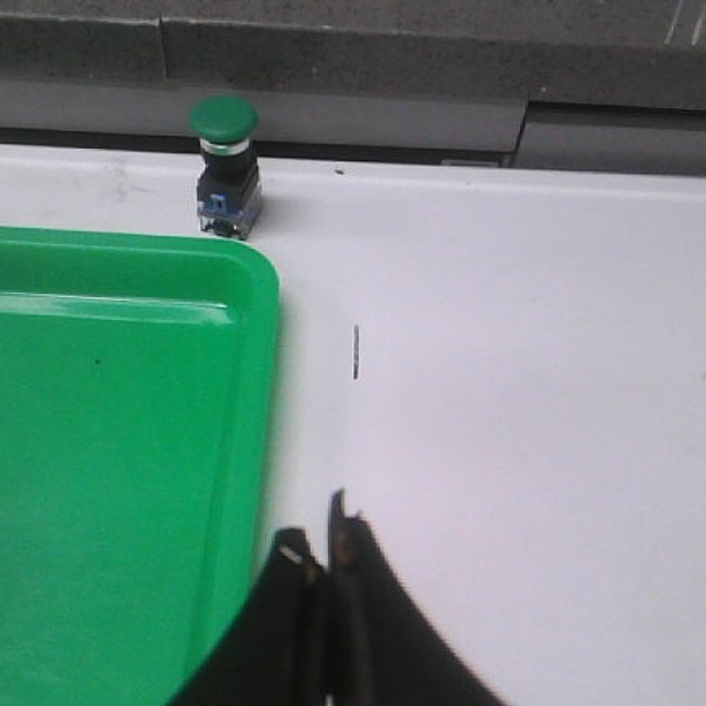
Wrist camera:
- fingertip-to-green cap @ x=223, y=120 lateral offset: 53mm to the left
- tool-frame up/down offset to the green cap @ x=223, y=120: 45mm up
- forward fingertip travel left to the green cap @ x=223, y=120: 360mm
